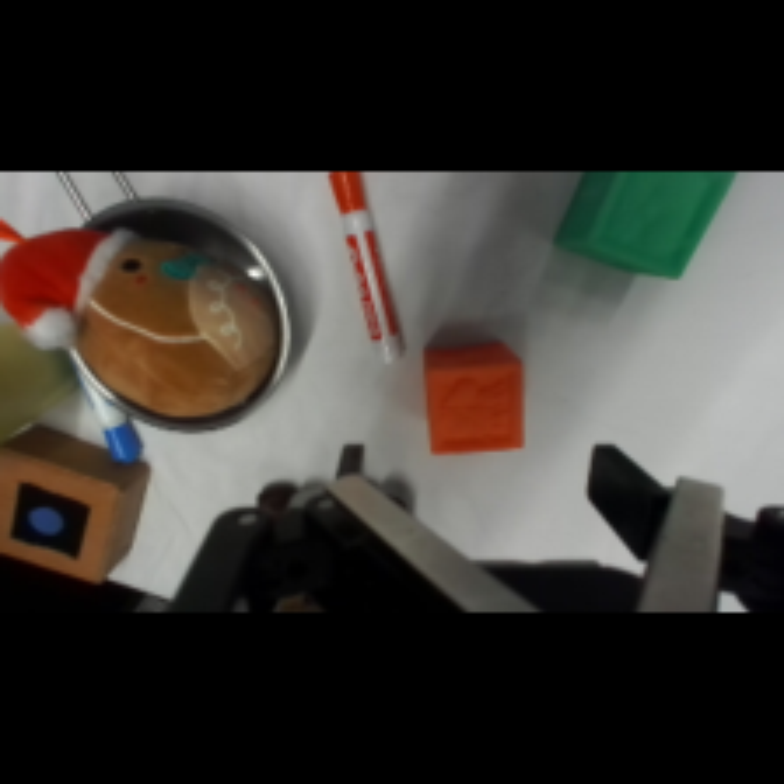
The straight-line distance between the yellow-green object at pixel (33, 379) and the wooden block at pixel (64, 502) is 9.5 cm.
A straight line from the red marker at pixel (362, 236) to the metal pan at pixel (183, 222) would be 9.9 cm long.
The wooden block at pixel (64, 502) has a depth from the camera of 30.0 cm.
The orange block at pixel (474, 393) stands 5.1 cm high.
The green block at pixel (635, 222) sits 21.5 cm from the camera.
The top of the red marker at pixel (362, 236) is 1.6 cm above the work surface.
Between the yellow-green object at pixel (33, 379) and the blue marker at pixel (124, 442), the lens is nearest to the yellow-green object.
